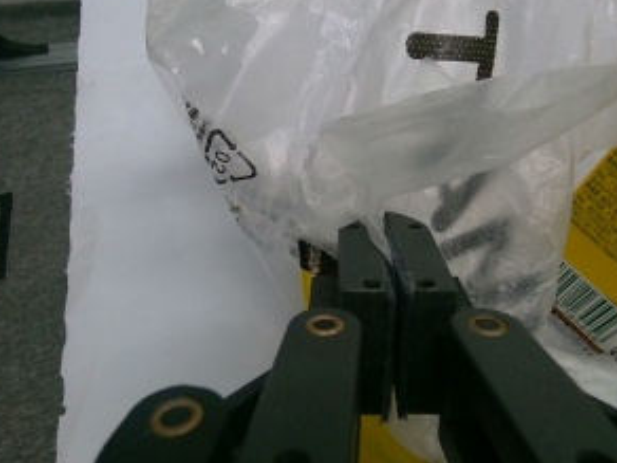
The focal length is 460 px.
Let me know whether the spot at x=258, y=265 is farther from the camera than 100 mm.
Answer:
Yes
How much further from the lens than the spot at x=17, y=208 is the spot at x=39, y=66?
Answer:
220 mm, approximately.
What depth does the camera see the spot at x=328, y=250 at?
Answer:
The spot at x=328, y=250 sits about 106 mm away.
Can you tell how far the spot at x=611, y=187 is from the camera?
Answer:
About 111 mm.
Which one is closer up, the spot at x=476, y=271 or the spot at x=24, y=347?
Answer:
Should be the spot at x=476, y=271.
